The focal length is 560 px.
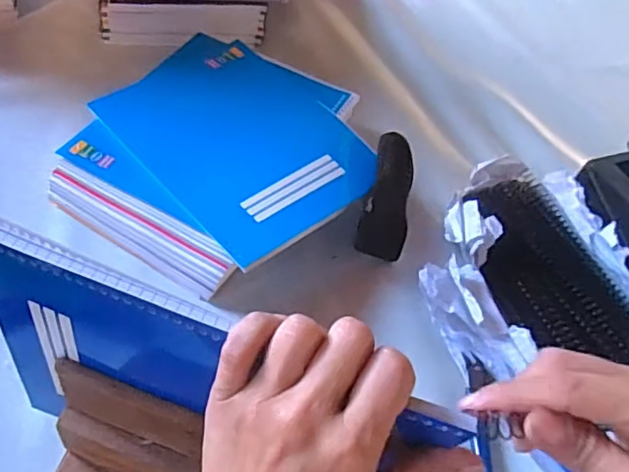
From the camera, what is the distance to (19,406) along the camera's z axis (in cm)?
41.4

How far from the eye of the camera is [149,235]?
0.492 meters

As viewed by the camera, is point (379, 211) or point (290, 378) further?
point (379, 211)

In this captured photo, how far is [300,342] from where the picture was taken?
9.34 inches

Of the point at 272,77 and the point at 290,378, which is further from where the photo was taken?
the point at 272,77

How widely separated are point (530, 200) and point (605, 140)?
177 mm

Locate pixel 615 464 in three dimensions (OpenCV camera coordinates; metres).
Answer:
(0.113, 0.087, 0.239)

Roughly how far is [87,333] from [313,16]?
0.616 meters

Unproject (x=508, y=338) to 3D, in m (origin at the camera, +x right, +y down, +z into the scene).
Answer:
(0.156, 0.084, 0.497)

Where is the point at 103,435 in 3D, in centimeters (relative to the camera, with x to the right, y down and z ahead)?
(-13.7, 12.9, 35.2)

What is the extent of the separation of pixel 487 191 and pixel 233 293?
10.94 inches

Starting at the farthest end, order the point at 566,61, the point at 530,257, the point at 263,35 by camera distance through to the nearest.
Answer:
1. the point at 566,61
2. the point at 263,35
3. the point at 530,257

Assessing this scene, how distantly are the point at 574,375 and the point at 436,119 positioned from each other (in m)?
0.486

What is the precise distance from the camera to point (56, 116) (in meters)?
0.624

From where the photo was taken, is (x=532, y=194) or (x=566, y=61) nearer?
(x=532, y=194)

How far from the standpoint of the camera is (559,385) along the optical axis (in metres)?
0.245

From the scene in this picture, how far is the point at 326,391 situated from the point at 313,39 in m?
0.615

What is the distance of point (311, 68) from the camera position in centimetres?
71.9

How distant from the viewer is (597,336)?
20.18 inches

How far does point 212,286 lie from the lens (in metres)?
0.490

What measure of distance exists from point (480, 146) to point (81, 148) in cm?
43.8

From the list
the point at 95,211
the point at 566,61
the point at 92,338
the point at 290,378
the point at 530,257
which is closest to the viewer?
the point at 290,378

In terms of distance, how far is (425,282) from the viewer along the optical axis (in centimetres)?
50.7
